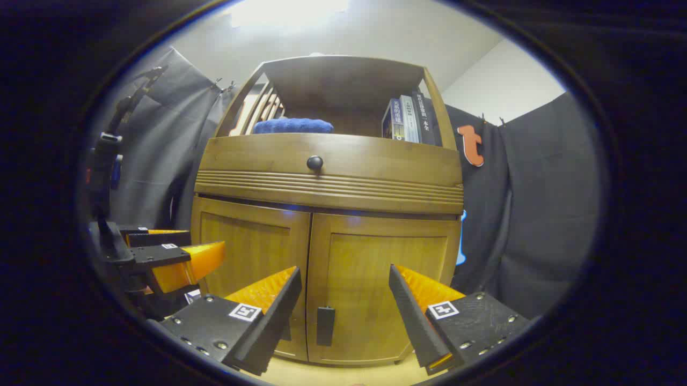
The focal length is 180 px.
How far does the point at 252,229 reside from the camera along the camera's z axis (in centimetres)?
23.2

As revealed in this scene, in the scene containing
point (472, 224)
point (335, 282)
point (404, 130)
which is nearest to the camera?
point (335, 282)

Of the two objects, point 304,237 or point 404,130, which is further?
point 404,130

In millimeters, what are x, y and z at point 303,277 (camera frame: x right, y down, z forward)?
(-59, 137, 225)

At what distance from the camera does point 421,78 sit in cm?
38.8

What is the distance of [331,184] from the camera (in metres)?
0.234

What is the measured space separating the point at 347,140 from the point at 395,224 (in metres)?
0.159

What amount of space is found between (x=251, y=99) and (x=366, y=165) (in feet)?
2.635

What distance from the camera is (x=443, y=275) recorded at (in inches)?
8.68

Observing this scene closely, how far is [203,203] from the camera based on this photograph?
0.758 ft

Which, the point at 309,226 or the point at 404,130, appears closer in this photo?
the point at 309,226

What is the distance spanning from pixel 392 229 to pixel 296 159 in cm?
18.1

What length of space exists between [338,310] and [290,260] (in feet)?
0.399

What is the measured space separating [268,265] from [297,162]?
0.604 ft

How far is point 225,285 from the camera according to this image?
216 millimetres

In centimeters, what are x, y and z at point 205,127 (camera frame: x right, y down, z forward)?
(-64.8, -37.1, 54.7)

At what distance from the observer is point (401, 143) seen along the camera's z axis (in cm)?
25.2

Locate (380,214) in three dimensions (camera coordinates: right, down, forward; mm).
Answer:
(53, 27, 236)

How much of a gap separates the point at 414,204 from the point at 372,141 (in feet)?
0.414

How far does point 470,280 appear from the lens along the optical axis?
1.934 ft

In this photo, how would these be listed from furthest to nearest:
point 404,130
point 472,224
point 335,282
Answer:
point 472,224 > point 404,130 > point 335,282

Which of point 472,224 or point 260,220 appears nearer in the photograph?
point 260,220

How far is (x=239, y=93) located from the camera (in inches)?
12.09
